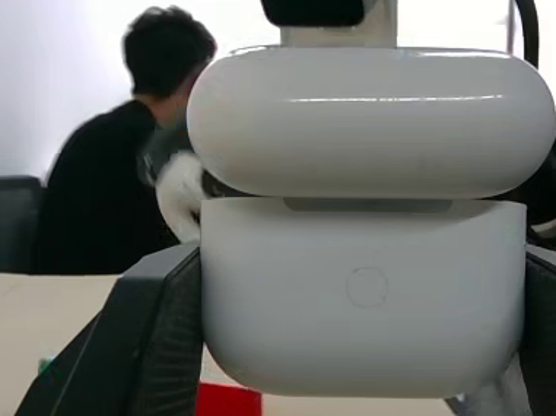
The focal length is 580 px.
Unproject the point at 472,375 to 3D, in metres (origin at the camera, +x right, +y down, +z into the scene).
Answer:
(0.028, 0.025, 0.082)

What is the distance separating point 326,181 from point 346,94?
0.012 metres

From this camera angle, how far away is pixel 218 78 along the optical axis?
8.2 centimetres

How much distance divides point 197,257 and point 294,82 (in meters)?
0.033

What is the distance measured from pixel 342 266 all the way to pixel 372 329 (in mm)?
10

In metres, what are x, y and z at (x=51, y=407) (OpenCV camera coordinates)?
(-0.024, 0.022, 0.063)

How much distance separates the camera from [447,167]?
0.253ft

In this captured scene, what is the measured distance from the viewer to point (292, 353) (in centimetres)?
8.6

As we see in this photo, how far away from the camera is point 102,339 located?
6.9 cm

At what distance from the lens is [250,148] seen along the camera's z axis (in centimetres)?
7.9

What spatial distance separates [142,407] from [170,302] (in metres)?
0.016

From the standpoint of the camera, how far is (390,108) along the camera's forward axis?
76 mm

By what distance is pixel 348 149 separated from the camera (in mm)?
77

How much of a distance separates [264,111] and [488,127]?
30 mm

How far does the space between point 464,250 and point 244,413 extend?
0.279m

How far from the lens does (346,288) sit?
3.36 inches

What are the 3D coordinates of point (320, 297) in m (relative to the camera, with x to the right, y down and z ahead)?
(0.006, 0.013, 0.086)

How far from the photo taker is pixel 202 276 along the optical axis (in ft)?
0.307
